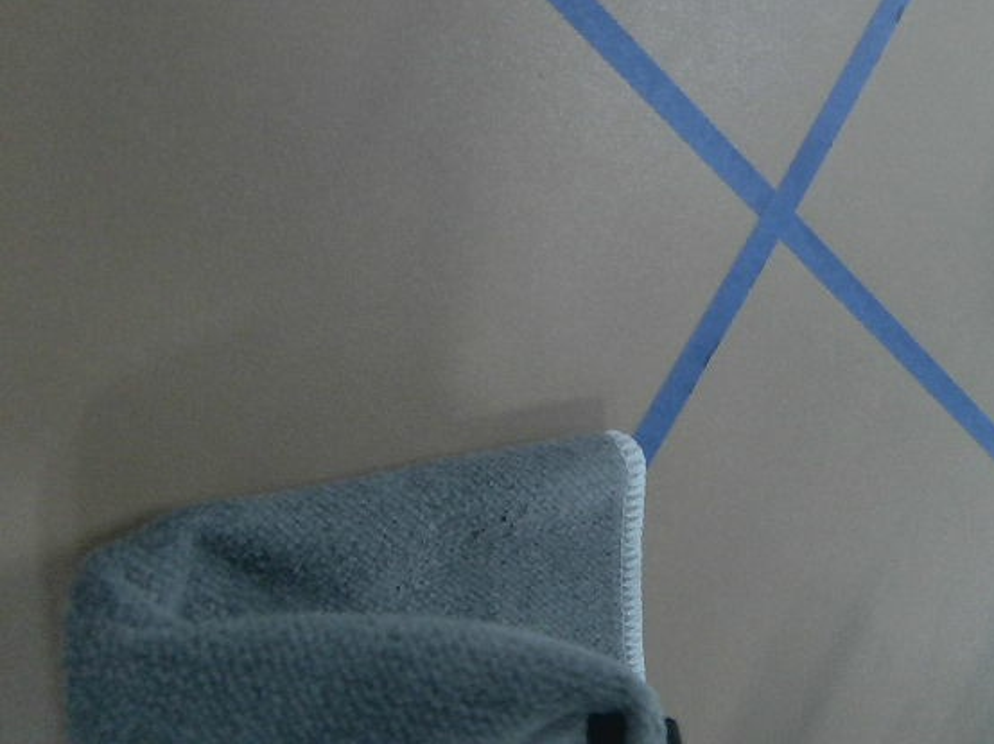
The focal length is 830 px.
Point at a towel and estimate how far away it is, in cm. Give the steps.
Position in the image: (357, 585)
Endpoints: (74, 588), (641, 588)
Span in the image = 641 − 74 = 567 px
Real span ≈ 13.0 cm
Distance = focal length × real span / span in the image = 830 × 13.0 / 567 = 19.0 cm
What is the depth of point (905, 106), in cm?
27.7
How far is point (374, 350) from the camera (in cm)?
19.3
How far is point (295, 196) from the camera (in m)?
0.18
